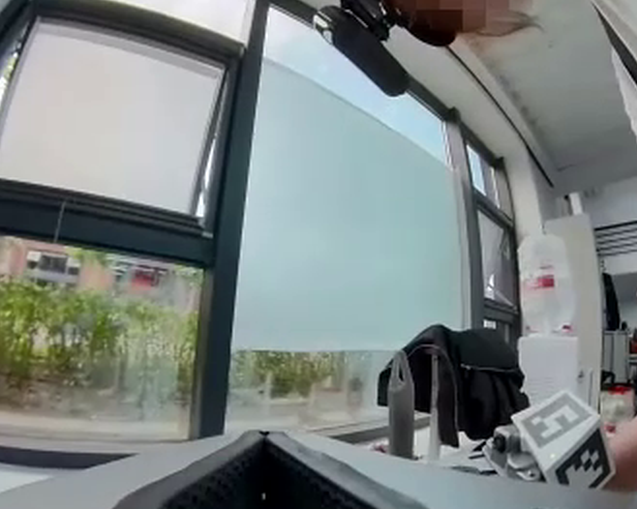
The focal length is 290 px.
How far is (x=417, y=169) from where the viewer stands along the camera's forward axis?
1.872 meters

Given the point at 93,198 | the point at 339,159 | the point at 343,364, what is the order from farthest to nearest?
the point at 339,159, the point at 343,364, the point at 93,198

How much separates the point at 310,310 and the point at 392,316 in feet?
1.680

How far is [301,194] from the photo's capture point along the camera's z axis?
1.220 metres

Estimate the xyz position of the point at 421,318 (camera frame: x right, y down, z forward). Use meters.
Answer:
(0.582, 0.349, 1.608)

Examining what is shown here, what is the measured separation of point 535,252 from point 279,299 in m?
1.318

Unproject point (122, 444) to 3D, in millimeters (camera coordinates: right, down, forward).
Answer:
(-530, 528, 592)

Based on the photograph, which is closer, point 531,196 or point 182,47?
point 182,47

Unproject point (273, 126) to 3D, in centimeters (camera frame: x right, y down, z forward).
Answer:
(-17.7, -55.1, 120.2)

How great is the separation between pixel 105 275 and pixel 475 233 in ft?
7.364

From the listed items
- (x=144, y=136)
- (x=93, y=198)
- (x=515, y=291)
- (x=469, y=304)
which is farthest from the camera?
(x=515, y=291)

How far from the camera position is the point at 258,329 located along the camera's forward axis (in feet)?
3.201

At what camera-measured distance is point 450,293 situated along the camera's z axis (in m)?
1.864

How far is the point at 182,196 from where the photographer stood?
94.4 cm

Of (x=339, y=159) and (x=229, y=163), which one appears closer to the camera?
(x=229, y=163)

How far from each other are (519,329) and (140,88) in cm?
330.1

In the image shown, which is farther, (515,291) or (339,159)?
(515,291)

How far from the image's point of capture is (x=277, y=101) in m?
1.249

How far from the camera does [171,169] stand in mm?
938

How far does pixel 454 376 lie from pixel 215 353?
0.653m

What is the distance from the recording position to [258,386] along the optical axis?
3.068 ft

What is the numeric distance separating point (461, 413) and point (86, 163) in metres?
1.384

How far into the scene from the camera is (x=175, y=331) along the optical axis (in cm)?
80.3
